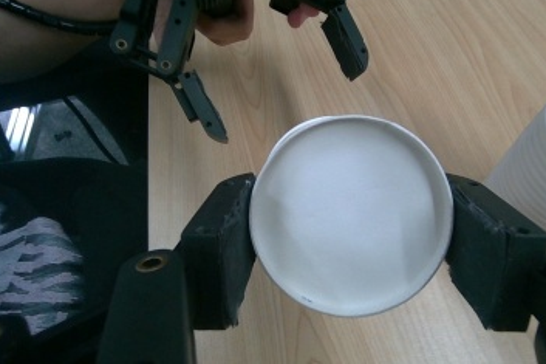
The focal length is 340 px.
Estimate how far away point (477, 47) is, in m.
0.34
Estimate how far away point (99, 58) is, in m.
0.37
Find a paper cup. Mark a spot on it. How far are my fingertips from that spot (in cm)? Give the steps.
Where the fingertips would meet: at (343, 197), depth ≈ 11.2 cm
Paper cup: at (351, 211), depth ≈ 9.0 cm
Ahead = object depth − fingertip depth = 9.0 − 11.2 = -2.2 cm
Right of the fingertips ≈ 0.1 cm
Down from the fingertips ≈ 0.2 cm
Straight-line distance = √(ahead² + right² + down²) = √((-2.2)² + 0.1² + 0.2²) = 2.2 cm
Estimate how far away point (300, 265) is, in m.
0.09
